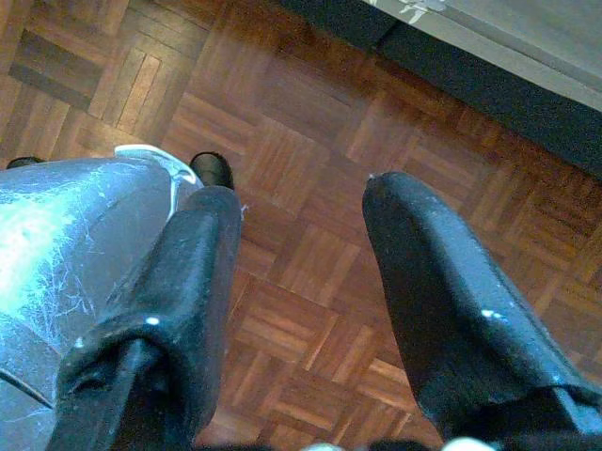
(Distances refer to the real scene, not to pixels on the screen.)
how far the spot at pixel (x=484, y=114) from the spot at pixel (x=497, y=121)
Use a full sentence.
The straight-line distance between the spot at pixel (x=484, y=114) and the spot at pixel (x=497, y=121) is 47 millimetres.
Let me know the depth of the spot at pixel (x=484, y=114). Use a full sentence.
The spot at pixel (x=484, y=114) has a depth from the camera of 646 millimetres.
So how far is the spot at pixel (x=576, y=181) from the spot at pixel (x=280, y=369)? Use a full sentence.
Going straight from the spot at pixel (x=576, y=181) to the spot at pixel (x=280, y=369) covers 683 millimetres.
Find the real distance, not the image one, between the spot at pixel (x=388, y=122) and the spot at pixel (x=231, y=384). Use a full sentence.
The estimated distance from the spot at pixel (x=231, y=384) to the spot at pixel (x=388, y=122) is 593 millimetres.
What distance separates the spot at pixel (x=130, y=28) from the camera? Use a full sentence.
The depth of the spot at pixel (x=130, y=28) is 604 millimetres.
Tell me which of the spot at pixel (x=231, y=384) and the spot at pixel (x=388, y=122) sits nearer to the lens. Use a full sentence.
Between the spot at pixel (x=231, y=384) and the spot at pixel (x=388, y=122), the one that comes first in depth is the spot at pixel (x=388, y=122).
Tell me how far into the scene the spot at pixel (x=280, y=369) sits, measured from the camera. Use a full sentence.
From where the picture was taken, the spot at pixel (x=280, y=369) is about 757 millimetres away.
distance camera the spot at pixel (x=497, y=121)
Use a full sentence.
The camera's distance to the spot at pixel (x=497, y=121) comes out to 675 millimetres.
